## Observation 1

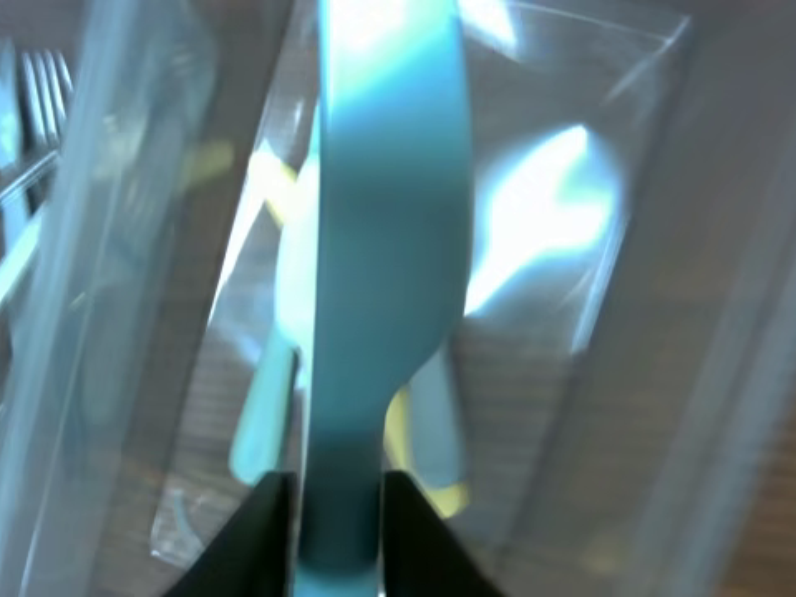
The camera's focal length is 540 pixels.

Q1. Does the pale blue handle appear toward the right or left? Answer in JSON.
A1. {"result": "left"}

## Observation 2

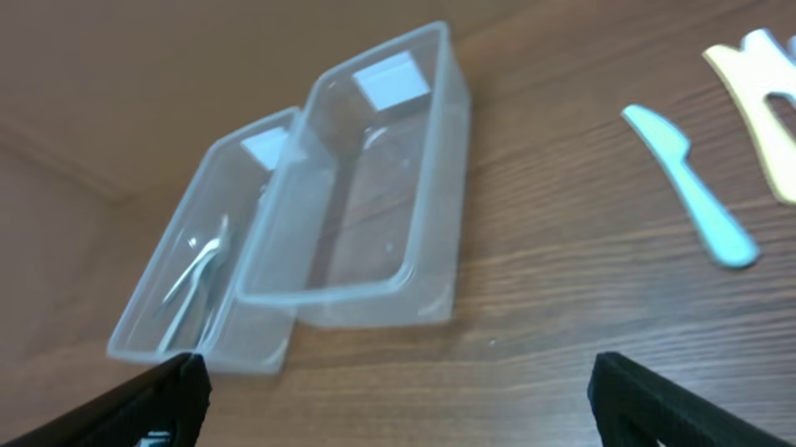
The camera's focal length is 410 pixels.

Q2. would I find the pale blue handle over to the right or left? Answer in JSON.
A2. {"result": "right"}

